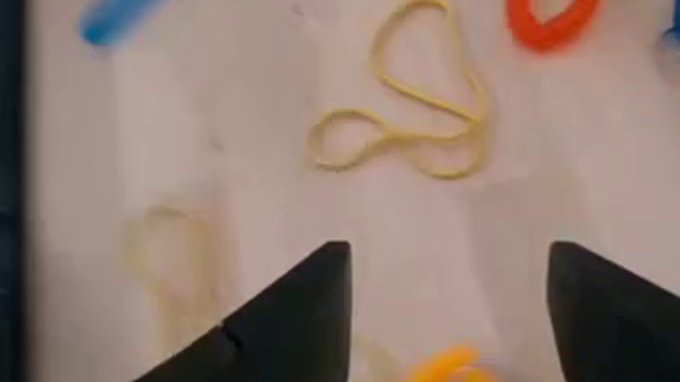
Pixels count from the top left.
**Question:** The point at (625, 157) vs the point at (671, 363), which is nearer the lens? Use a full sentence.
**Answer:** When the point at (625, 157) and the point at (671, 363) are compared by distance to the camera, the closer is the point at (671, 363).

**Question:** Need depth of the point at (285, 299) from the camera. Use a full sentence.
**Answer:** The point at (285, 299) is at a depth of 8.3 centimetres.

**Question:** What's the camera depth reading for the point at (619, 273)? Use a full sentence.
**Answer:** Looking through the camera, the point at (619, 273) is about 8.8 centimetres away.

**Question:** Depth of the point at (535, 369) from the viewer? Use a full sentence.
**Answer:** The z-distance from the camera to the point at (535, 369) is 23.0 centimetres.

**Question:** What's the z-distance of the point at (119, 303) from the camera? Use a full sentence.
**Answer:** The camera is separated from the point at (119, 303) by 28.6 centimetres.

**Question:** From the camera, how far is the point at (537, 143)? Use a full sentence.
**Answer:** The distance between the lens and the point at (537, 143) is 25.9 centimetres.

